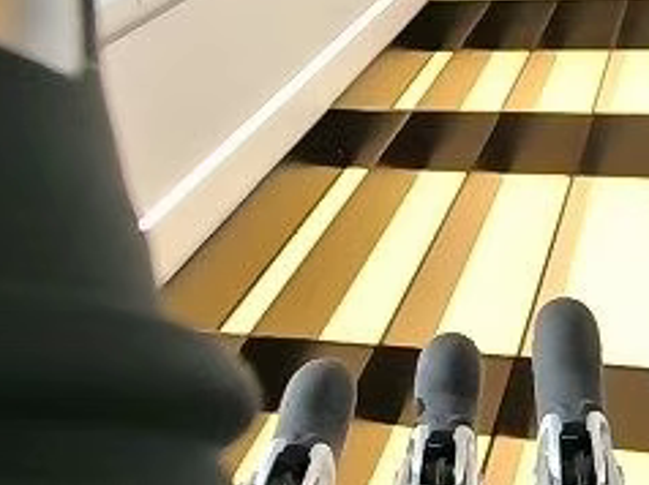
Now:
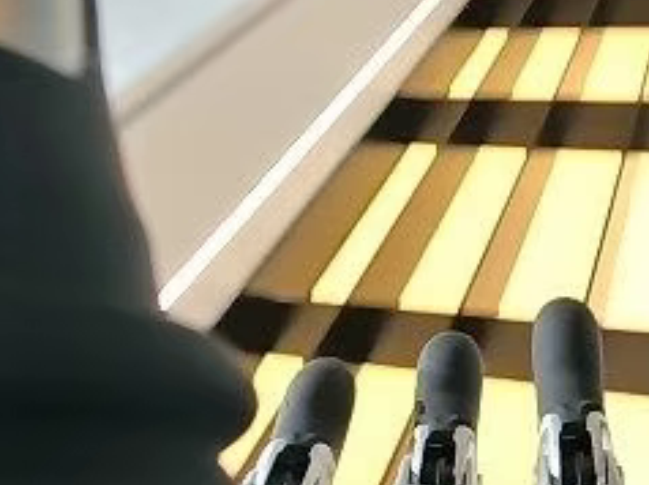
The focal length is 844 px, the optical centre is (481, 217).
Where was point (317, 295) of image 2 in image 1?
[230, 324]
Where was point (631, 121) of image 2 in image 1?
[582, 141]
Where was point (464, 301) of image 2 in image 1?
[391, 330]
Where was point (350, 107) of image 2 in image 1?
[277, 118]
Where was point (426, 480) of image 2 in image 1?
on the gripper
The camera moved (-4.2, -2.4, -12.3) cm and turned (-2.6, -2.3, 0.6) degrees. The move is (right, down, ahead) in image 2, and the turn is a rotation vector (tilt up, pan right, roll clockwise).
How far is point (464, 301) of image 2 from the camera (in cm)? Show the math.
Match in image 1: (391, 330)
Lens distortion: small
With the camera's turn undone = (391, 330) rotated by (2.6, 2.3, -0.6) degrees = (426, 292)
Parallax in x = 426 - 464 = -38 px
Pixels from centre = 426 - 481 = -55 px
Depth = (focal length * move right - pixels from centre * move ahead) / parallax = (844 * (-4.2) - (-55) * (-12.3)) / (-38) = (-3544.8 - 676.5) / (-38) = -4221.3 / (-38) = 111.1 cm
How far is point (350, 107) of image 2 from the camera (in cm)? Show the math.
Match in image 1: (277, 118)
Lens distortion: small
With the camera's turn undone = (277, 118) rotated by (2.6, 2.3, -0.6) degrees = (310, 82)
Parallax in x = 310 - 350 = -40 px
Pixels from centre = 310 - 481 = -171 px
Depth = (focal length * move right - pixels from centre * move ahead) / parallax = (844 * (-4.2) - (-171) * (-12.3)) / (-40) = (-3544.8 - 2103.3) / (-40) = -5648.1 / (-40) = 141.2 cm
